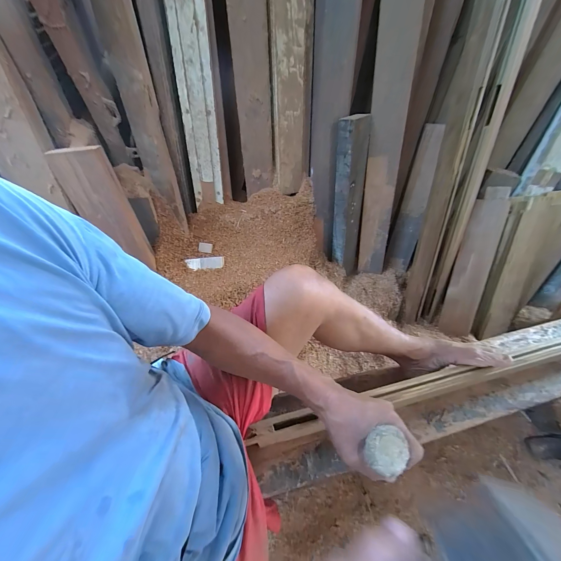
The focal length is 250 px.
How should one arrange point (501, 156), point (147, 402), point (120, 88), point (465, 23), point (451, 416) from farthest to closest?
point (501, 156), point (465, 23), point (120, 88), point (451, 416), point (147, 402)

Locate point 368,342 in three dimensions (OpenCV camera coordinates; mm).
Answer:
(192, 134, 537)

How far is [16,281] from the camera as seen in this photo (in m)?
0.17

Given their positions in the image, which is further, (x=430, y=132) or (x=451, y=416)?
(x=430, y=132)

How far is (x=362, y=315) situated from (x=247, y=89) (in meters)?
0.77

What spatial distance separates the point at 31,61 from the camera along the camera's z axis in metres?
0.55

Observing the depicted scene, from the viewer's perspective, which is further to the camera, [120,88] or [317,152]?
[317,152]

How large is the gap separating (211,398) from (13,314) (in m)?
0.33

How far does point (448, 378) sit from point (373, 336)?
180 millimetres

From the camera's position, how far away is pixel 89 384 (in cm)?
20.2

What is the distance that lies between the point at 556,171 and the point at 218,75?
4.294ft

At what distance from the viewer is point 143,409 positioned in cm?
27.4

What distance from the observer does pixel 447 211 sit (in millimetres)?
914

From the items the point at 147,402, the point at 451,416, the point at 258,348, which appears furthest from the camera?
the point at 451,416

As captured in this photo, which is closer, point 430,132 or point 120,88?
point 120,88

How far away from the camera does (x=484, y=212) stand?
3.289 ft

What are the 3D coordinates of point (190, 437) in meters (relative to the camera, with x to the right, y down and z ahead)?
(-0.112, 0.197, 0.309)

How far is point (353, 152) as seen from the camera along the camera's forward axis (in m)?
0.86

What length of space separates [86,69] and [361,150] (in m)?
0.82

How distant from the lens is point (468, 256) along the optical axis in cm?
107.8

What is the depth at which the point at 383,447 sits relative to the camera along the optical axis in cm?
27.3

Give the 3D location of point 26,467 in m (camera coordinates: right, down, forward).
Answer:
(-0.159, 0.117, 0.154)

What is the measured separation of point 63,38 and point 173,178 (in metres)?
0.36
